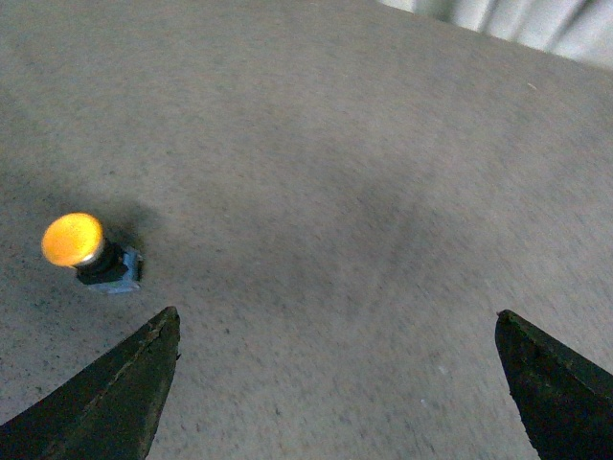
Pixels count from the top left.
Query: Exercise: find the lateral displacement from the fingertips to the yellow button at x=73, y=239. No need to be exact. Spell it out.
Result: one hundred sixty millimetres left
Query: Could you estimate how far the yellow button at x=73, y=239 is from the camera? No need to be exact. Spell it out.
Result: two hundred forty-six millimetres
